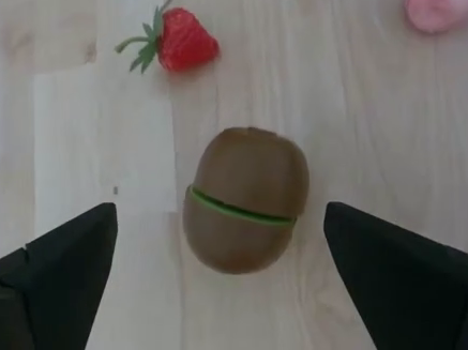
**Question:** How far forward is the red toy strawberry seen at column 179, row 39, measured from the fingertips along where the gripper points (cm)? Leave out the unit.
**Answer:** 9.8

**Question:** In the wrist camera's image, what's the vertical gap between the red toy strawberry seen at column 179, row 39 and the gripper's pointing direction (cm)? Leave out the unit. Count up as positive.
**Answer:** 5.3

**Question:** The red toy strawberry seen at column 179, row 39, left or right of the fingertips, and how much (cm)? Leave out the unit. Positive means right.
**Answer:** -1.7

